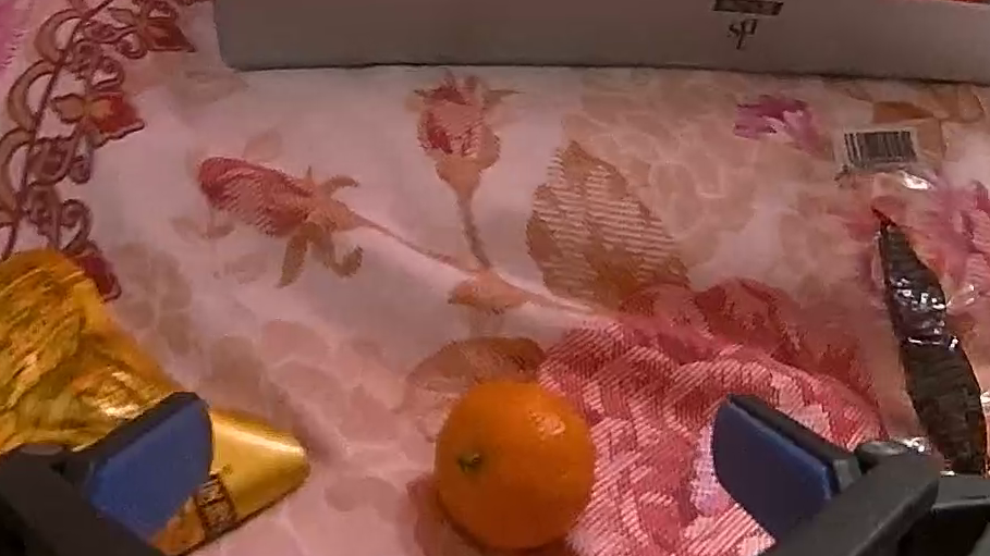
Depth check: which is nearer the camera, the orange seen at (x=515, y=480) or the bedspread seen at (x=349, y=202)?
The orange.
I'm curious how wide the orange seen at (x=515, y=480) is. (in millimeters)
37 mm.
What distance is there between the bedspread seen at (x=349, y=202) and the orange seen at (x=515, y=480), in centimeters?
9.0 cm.
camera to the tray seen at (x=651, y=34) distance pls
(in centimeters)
24.4 cm.
